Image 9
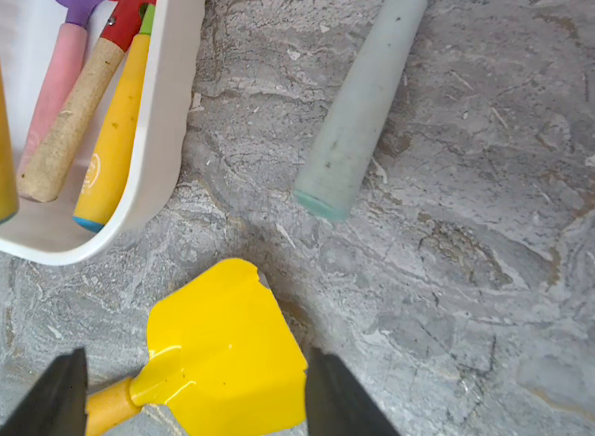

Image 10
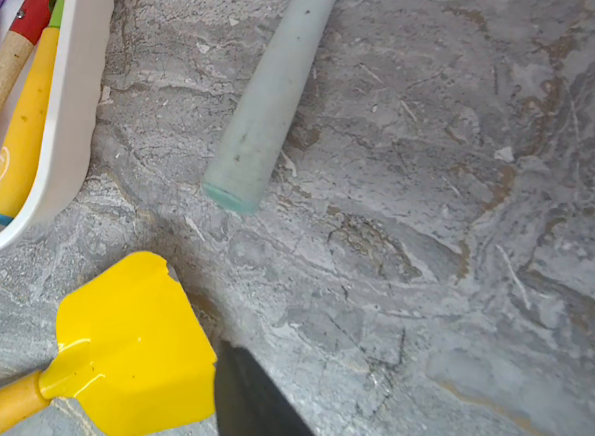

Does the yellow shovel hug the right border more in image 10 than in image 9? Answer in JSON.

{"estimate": "no"}

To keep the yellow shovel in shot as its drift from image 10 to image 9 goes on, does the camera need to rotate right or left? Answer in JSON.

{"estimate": "right"}

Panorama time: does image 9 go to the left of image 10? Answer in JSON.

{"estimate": "yes"}

